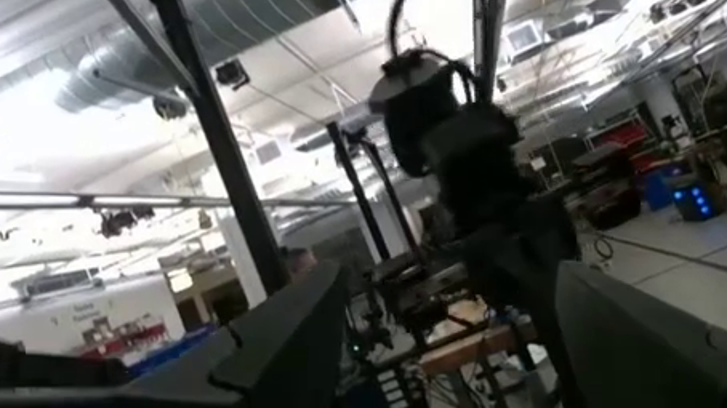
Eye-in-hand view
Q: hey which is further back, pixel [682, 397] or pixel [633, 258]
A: Depth comparison of pixel [682, 397] and pixel [633, 258]: the farther is pixel [633, 258].
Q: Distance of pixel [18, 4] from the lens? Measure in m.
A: In this image, the depth of pixel [18, 4] is roughly 2.15 metres.
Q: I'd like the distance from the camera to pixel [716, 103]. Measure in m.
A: Pixel [716, 103] lies at roughly 5.05 metres from the camera.
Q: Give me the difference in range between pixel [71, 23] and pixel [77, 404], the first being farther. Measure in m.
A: From the viewpoint, pixel [71, 23] is farther than pixel [77, 404] by approximately 2.34 metres.
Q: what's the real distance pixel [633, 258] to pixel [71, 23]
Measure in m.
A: Measured in 3D, the distance from pixel [633, 258] to pixel [71, 23] is 4.89 metres.
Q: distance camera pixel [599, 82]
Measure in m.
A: The distance between the camera and pixel [599, 82] comes out to 5.14 metres.
